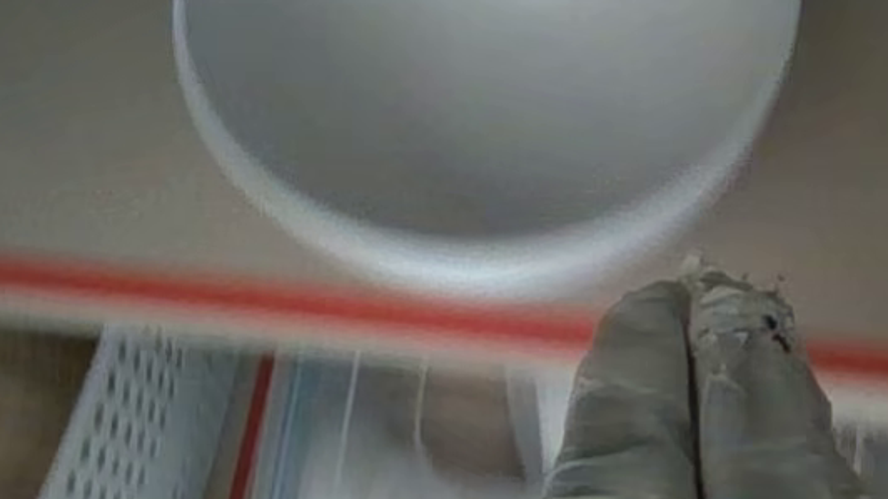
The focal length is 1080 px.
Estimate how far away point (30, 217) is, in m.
0.26
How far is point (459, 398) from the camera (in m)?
0.47
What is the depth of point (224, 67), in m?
0.20
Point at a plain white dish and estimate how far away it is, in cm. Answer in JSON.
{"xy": [484, 15], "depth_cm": 25.7}
